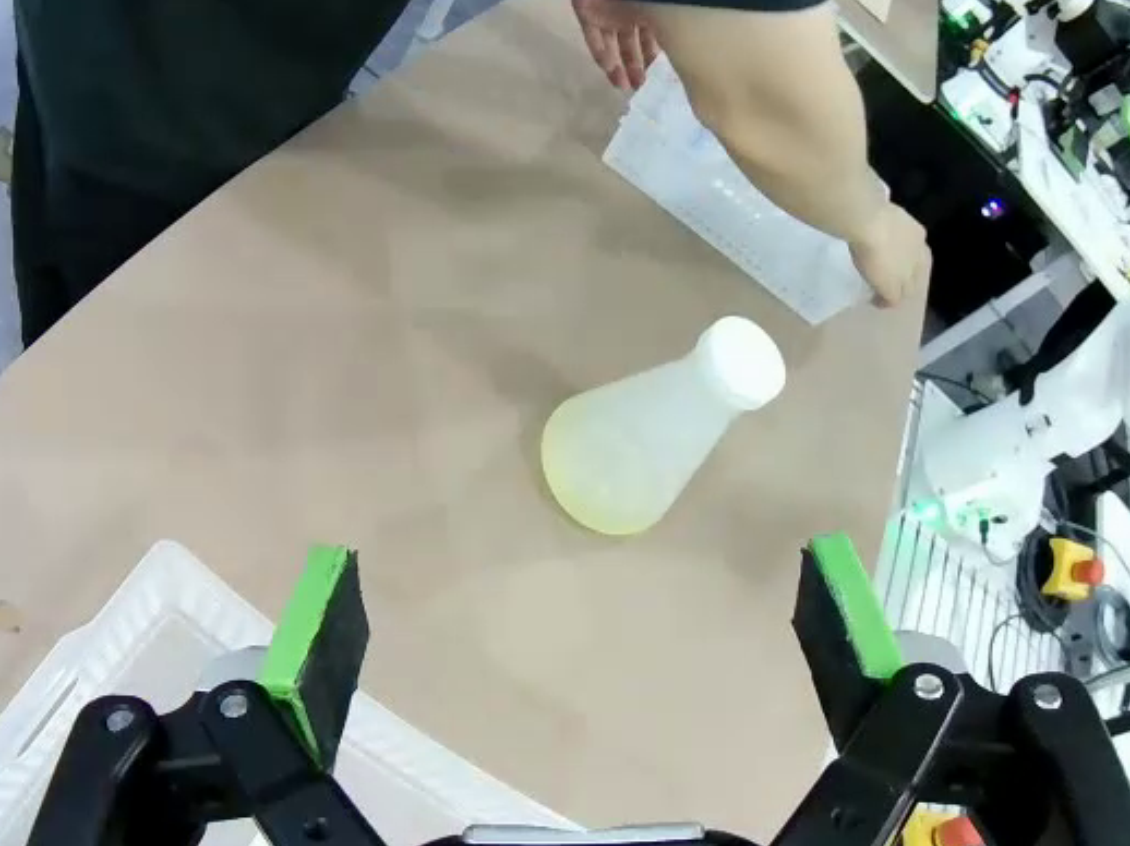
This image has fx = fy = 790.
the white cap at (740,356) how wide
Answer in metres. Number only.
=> 0.051
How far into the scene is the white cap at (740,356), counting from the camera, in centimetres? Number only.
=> 41.8
